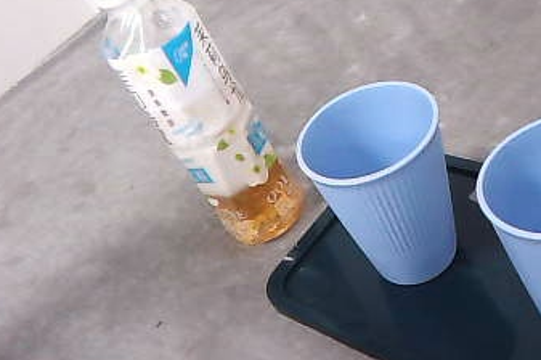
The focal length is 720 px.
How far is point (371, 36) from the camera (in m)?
0.675
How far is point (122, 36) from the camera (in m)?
0.413
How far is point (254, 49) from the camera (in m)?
0.732
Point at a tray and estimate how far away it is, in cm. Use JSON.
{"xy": [466, 331], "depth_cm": 42.8}
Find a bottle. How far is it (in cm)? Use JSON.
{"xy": [162, 53], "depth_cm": 42.0}
